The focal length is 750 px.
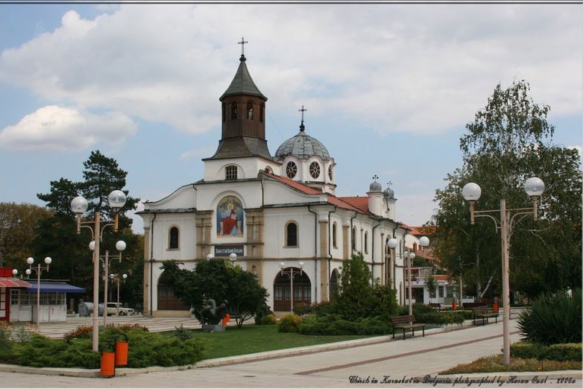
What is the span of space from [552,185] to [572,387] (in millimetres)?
30614

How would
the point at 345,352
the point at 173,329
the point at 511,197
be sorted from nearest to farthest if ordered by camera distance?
the point at 345,352, the point at 173,329, the point at 511,197

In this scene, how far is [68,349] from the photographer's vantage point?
16910mm

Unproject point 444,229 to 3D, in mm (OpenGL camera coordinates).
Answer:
(10232, -2315, -50099)

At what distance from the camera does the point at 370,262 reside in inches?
2369

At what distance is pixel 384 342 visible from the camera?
2649 cm

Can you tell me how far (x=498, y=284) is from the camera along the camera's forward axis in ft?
195

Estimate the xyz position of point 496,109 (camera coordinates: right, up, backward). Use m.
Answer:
(12.11, 5.03, -44.24)

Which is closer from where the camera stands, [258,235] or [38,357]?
[38,357]

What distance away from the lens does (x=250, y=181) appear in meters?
53.2

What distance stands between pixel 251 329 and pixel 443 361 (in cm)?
1637

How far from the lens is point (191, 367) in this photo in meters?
17.6

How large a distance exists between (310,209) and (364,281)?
20.7m

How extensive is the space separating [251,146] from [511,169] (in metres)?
19.6

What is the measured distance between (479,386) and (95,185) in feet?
196

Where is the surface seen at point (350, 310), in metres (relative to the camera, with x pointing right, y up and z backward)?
(2.42, -4.79, -30.98)

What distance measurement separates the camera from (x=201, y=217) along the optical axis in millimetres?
54272

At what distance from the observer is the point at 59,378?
15.3 metres

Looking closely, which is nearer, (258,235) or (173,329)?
(173,329)

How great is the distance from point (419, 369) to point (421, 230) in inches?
1966

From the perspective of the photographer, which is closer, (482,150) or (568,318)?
(568,318)

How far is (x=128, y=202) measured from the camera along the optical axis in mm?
71858

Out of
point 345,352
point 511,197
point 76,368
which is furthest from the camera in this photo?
point 511,197
